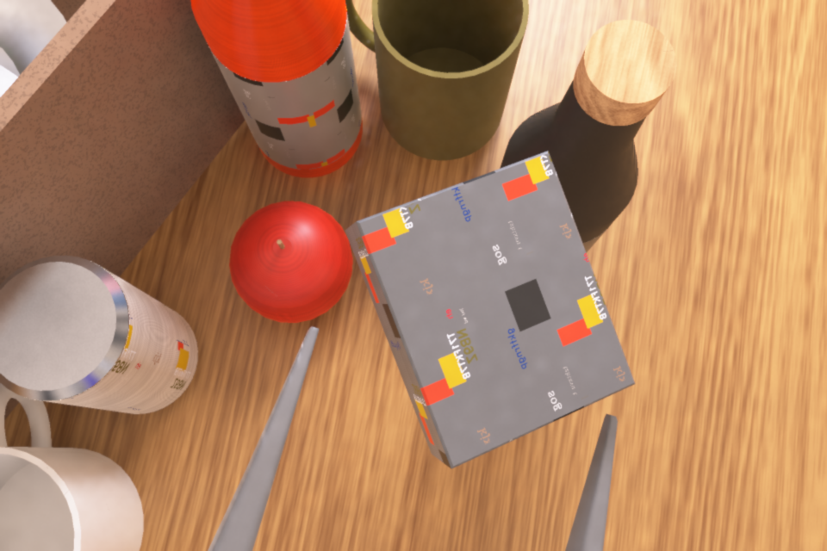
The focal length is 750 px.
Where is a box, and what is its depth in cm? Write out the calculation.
Position in the image: (490, 308)
Edges: (446, 188), (536, 429)
Size in the image = sqrt((536 - 446)^2 + (429 - 188)^2) = 257 px
Real size ≈ 8.1 cm
Depth = focal length * real size / size in the image = 750 * 8.1 / 257 = 23.6 cm
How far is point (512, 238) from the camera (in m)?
0.240
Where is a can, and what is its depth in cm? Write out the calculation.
Position in the image: (90, 339)
Edges: (87, 406), (106, 270)
Size in the image = sqrt((106 - 87)^2 + (406 - 270)^2) = 137 px
Real size ≈ 6.6 cm
Depth = focal length * real size / size in the image = 750 * 6.6 / 137 = 36.1 cm
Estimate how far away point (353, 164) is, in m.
0.482
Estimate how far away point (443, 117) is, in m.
0.421
